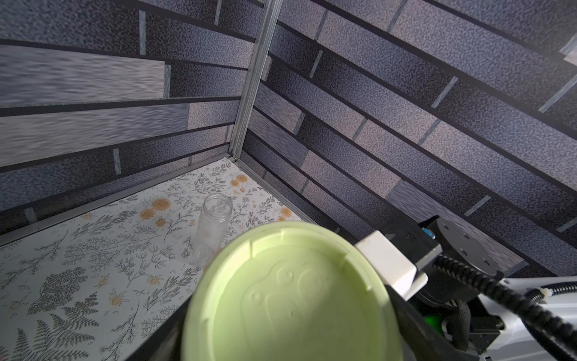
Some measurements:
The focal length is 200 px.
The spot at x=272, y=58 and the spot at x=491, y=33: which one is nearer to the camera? The spot at x=491, y=33
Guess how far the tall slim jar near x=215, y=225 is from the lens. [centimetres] Approximately 37.6 centimetres
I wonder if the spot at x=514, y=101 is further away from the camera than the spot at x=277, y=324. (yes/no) Yes
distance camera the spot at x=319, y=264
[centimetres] Approximately 9.1 centimetres
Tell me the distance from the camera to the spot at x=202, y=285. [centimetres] Approximately 7.7 centimetres
